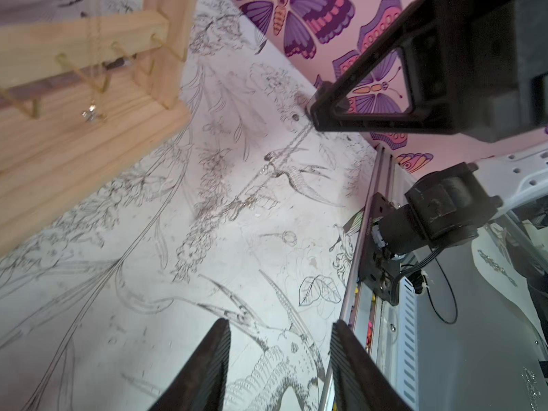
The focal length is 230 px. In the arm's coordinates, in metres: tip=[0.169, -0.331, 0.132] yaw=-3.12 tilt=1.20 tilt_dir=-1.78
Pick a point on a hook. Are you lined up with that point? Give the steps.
Hook: pixel (61, 57)
Going straight down, the gripper lands at: (198, 361)
Offset right in the picture ≈ -0.139 m
Offset up in the picture ≈ 0.132 m
Picture right, in the arm's axes = (cos(yaw), sin(yaw)) = (cos(-3.12), sin(-3.12)) = (-1.000, -0.022)
Picture up, in the arm's axes = (-sin(yaw), cos(yaw)) = (0.022, -1.000)
Move = offset right × picture right + offset up × picture up = -0.139 × (-1.000, -0.022) + 0.132 × (0.022, -1.000) = (0.142, -0.129) m
Goal = tip + move = (0.169, -0.331) + (0.142, -0.129) = (0.311, -0.460) m
Length of the move = √(0.142² + (-0.129)²) = 0.192 m
Lined up (within 0.02 m)? 0.192 ≥ 0.02, so no
